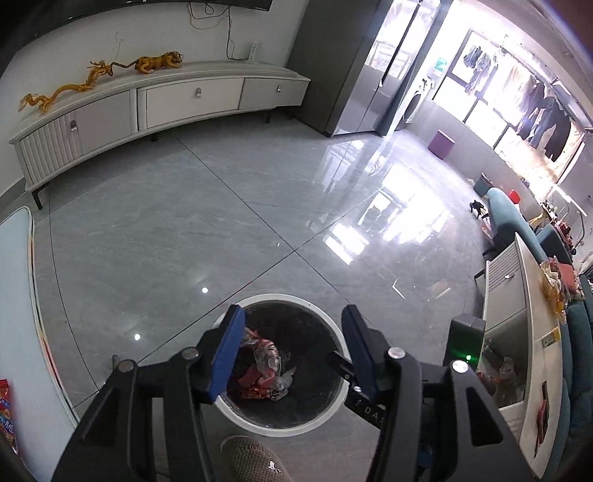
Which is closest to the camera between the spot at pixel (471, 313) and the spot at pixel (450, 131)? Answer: The spot at pixel (471, 313), I think.
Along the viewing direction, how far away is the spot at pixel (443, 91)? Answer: Maybe 2291 millimetres.
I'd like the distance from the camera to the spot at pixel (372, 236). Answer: 1022 millimetres or so.
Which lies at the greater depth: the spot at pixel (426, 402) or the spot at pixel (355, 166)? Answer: The spot at pixel (355, 166) lies farther out.
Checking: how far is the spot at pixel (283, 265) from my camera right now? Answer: 780 millimetres, roughly.
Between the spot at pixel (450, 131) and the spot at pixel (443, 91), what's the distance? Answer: My estimate is 690 millimetres.
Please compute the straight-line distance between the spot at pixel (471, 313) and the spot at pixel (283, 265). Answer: Close to 1080 millimetres.
